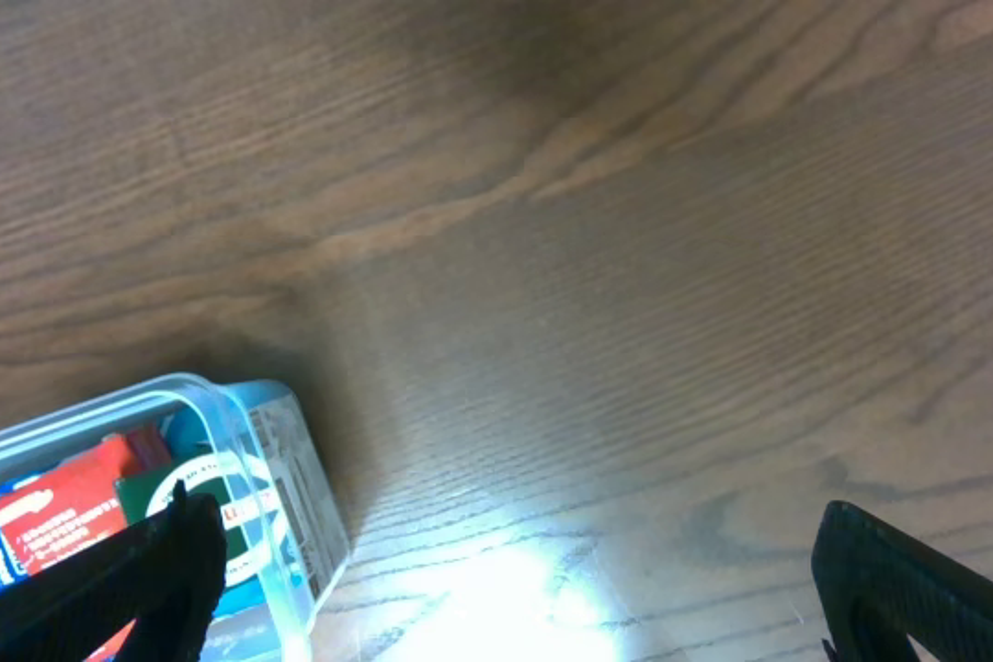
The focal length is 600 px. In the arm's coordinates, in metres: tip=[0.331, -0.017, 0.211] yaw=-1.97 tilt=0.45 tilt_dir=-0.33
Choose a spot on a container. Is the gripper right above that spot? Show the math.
Container: pixel (243, 414)
Where the gripper would land: (534, 401)
Gap right in the image: about -0.121 m
Gap up in the image: about 0.000 m
Image right, in the arm's axes = (cos(yaw), sin(yaw)) = (cos(-1.97), sin(-1.97)) = (-0.389, -0.921)
Image up, in the arm's axes = (-sin(yaw), cos(yaw)) = (0.921, -0.389)
Move = gap right * image right + gap up * image up = -0.121 * (-0.389, -0.921) + 0.000 * (0.921, -0.389) = (0.047, 0.111) m
Target = tip + move = (0.331, -0.017) + (0.047, 0.111) = (0.378, 0.094) m
Length of the move = sqrt(0.047^2 + 0.111^2) = 0.121 m
Lined up (within 0.02 m)? 0.121 >= 0.02, so no
